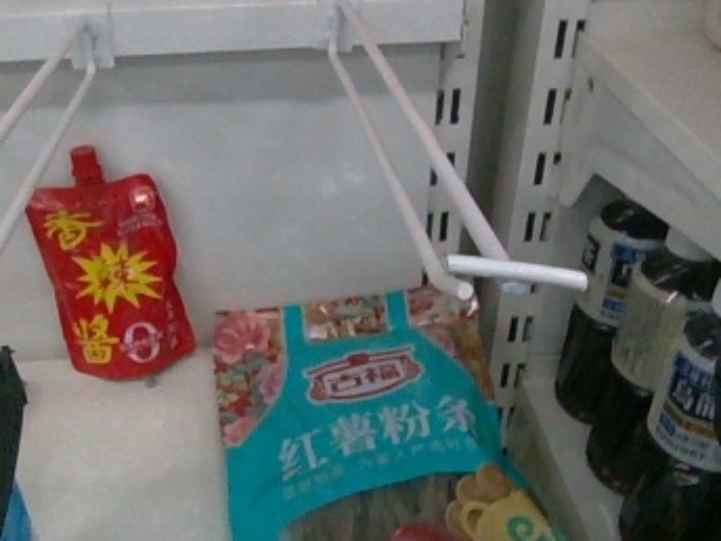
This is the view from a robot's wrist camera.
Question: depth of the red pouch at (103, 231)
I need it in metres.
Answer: 0.577

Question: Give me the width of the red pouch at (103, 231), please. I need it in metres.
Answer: 0.089

